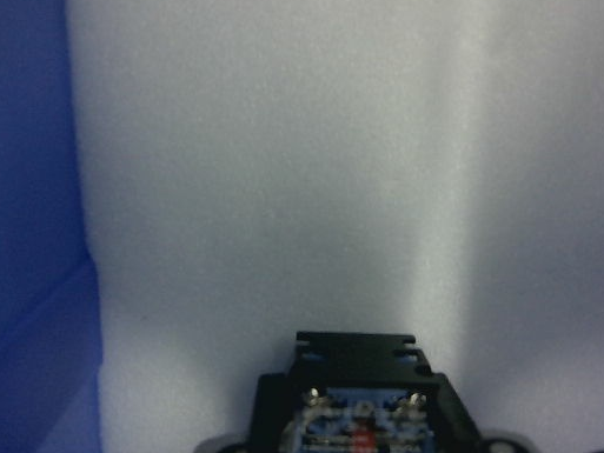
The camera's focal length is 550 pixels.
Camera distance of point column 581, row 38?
13 cm

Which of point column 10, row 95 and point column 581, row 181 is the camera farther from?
point column 581, row 181

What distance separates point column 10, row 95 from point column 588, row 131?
14 cm

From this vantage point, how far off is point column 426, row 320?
16 cm

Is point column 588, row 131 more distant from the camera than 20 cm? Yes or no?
no

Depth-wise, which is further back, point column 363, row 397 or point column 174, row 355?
point column 174, row 355

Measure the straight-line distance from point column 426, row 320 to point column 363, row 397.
3 cm

